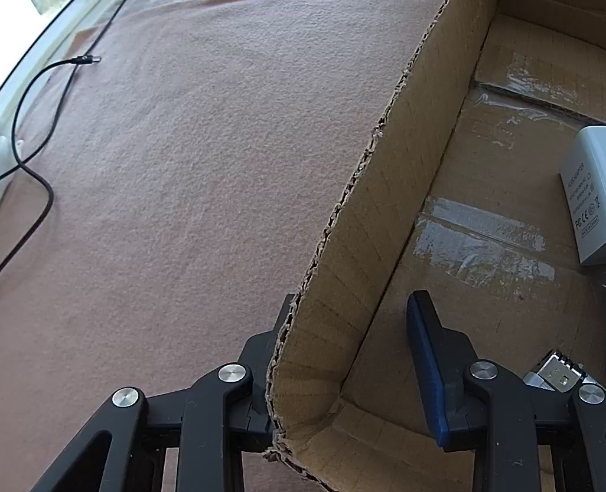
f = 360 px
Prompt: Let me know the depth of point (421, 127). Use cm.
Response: 12 cm.

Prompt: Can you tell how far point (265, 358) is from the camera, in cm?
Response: Maybe 9 cm.

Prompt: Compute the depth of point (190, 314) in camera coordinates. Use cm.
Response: About 16 cm from the camera.

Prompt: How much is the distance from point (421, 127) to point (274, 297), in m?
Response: roughly 0.09 m

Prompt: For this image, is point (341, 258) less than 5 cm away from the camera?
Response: No.

